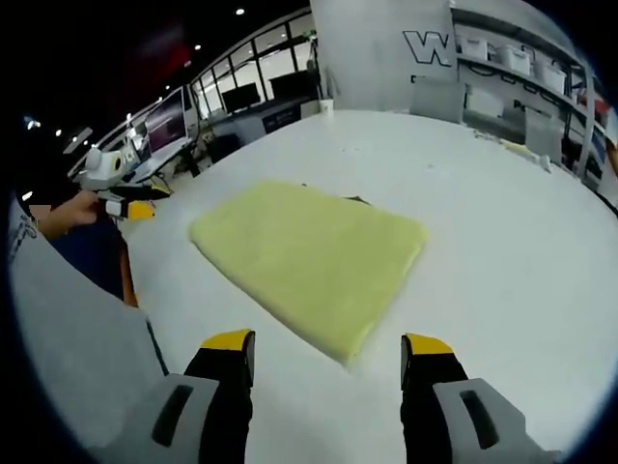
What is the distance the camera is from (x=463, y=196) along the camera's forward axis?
12.20 inches

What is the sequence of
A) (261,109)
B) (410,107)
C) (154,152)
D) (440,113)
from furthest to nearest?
(261,109) > (410,107) > (440,113) > (154,152)

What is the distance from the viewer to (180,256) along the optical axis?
1.090 feet

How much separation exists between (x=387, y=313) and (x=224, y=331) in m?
0.194

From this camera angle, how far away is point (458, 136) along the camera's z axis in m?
0.537

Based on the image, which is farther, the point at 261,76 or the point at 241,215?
the point at 261,76

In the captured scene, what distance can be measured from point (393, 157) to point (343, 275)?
0.362 metres

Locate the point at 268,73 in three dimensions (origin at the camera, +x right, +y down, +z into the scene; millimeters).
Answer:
(-1021, -3384, 3014)

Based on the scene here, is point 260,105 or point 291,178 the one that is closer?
point 291,178

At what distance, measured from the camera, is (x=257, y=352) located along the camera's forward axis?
19.4cm

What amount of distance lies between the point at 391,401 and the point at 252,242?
288 millimetres

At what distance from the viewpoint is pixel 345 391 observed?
0.153 metres

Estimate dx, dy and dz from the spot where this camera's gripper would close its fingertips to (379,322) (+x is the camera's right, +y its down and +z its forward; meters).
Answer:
(0.052, 0.029, 0.068)

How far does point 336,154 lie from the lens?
50.6 centimetres

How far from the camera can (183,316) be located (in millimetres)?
236

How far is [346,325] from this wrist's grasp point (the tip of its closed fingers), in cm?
8.0

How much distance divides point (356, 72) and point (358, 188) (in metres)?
2.454

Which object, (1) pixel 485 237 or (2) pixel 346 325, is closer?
(2) pixel 346 325

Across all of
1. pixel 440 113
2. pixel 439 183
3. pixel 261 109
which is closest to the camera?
pixel 439 183

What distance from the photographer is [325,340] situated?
0.191m

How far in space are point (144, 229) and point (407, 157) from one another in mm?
786

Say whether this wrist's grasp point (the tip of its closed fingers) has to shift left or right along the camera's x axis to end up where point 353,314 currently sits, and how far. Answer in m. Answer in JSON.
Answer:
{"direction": "right", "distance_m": 0.025}

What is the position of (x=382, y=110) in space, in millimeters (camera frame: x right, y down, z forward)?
(796, -1638, 2099)

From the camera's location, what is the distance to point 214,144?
7.761 feet

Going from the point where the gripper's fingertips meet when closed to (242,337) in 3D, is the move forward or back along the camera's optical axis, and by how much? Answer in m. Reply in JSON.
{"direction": "back", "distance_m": 0.037}

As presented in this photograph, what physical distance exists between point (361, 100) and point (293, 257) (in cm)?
260.3

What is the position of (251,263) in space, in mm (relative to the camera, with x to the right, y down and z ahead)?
(-98, 32, 284)
